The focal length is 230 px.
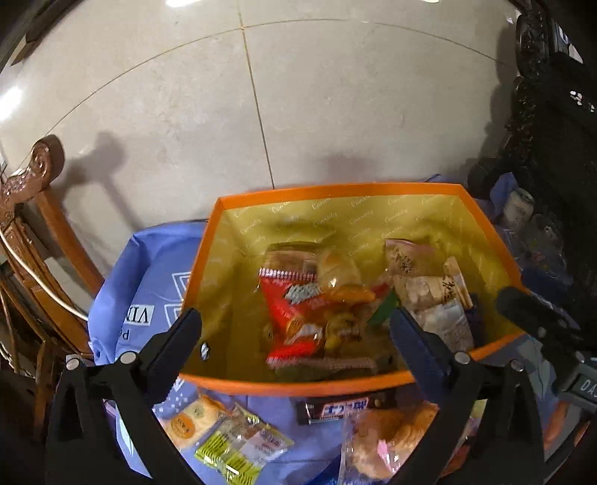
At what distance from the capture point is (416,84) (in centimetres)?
26.1

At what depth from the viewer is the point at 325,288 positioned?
0.21 meters

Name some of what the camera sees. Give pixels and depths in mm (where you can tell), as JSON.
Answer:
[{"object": "red packet", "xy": [295, 317], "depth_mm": 191}, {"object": "orange box", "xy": [336, 188], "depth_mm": 267}, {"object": "carved wooden chair", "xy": [63, 226]}, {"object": "dark chocolate bar", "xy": [341, 407], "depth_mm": 185}, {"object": "round biscuit pack", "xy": [192, 420], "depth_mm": 178}, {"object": "blue cloth", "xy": [149, 269], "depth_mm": 360}]

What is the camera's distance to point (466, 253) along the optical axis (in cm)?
24.9

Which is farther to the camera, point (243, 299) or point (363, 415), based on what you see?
point (243, 299)

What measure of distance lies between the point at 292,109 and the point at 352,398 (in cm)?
36.9

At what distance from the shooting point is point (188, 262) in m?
0.36

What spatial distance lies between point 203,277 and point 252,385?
0.12 metres

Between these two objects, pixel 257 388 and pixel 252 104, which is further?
pixel 252 104

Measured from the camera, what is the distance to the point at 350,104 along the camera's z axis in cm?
29.0

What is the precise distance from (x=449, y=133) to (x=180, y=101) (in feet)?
1.53

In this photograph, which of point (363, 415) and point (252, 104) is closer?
point (363, 415)

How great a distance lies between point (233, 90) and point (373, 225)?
0.27 meters

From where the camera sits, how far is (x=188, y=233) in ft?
1.21

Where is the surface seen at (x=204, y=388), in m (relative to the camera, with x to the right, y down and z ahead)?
(-0.105, 0.164, 0.212)

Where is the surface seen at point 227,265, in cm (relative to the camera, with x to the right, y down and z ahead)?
(-8.5, 2.5, 27.5)

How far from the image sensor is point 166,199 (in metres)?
0.36

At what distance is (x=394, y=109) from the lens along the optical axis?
0.974ft
